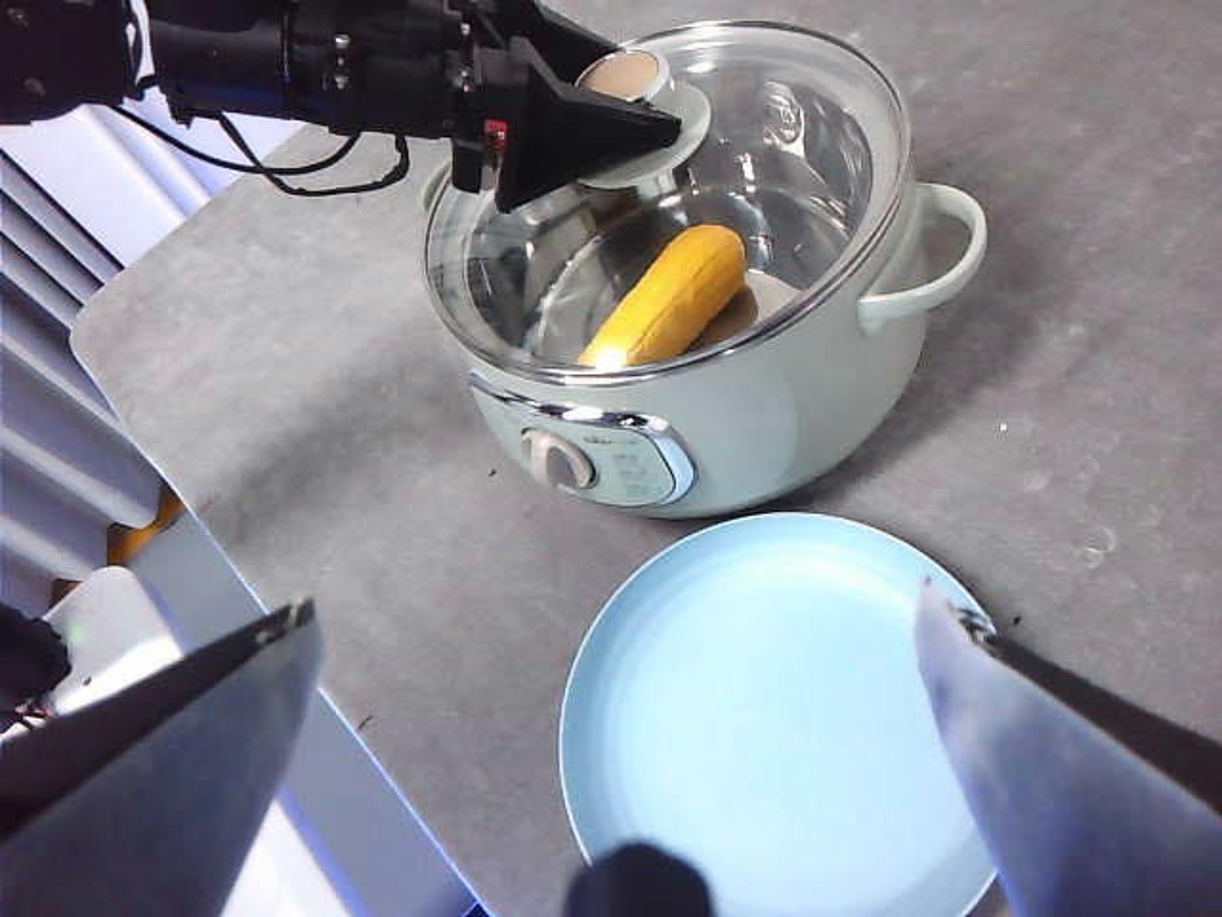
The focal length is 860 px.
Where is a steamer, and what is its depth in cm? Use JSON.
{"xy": [766, 409], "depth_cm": 37.9}
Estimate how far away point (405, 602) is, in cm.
49.7
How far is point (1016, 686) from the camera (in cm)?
10.3
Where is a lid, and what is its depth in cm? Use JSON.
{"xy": [804, 155], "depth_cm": 46.2}
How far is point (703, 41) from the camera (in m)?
0.45
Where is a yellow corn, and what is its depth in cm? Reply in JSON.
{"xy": [671, 295], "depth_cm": 44.3}
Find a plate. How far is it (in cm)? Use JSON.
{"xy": [766, 709], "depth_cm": 39.5}
